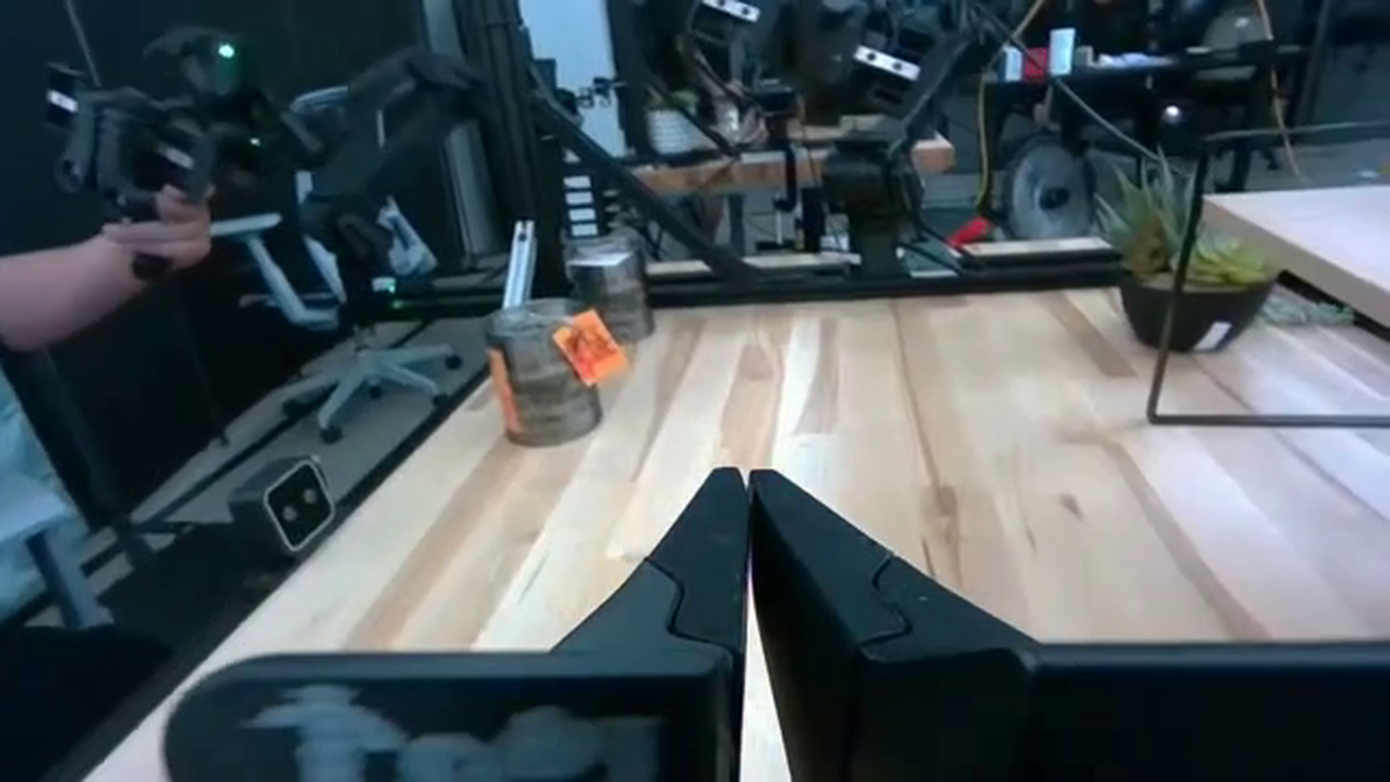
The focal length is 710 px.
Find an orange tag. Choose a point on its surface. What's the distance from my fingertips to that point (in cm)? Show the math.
Where the fingertips would meet: pixel (759, 507), depth ≈ 10.9 cm
Orange tag: pixel (591, 348), depth ≈ 50.9 cm
Forward = object depth - fingertip depth = 50.9 - 10.9 = 40.0 cm
Right of the fingertips ≈ -8.2 cm
Down from the fingertips ≈ -4.6 cm
Total distance = √(forward² + right² + down²) = √(40.0² + (-8.2)² + (-4.6)²) = 41.1 cm
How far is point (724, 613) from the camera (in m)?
0.064
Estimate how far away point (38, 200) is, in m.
1.985
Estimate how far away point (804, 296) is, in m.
0.748
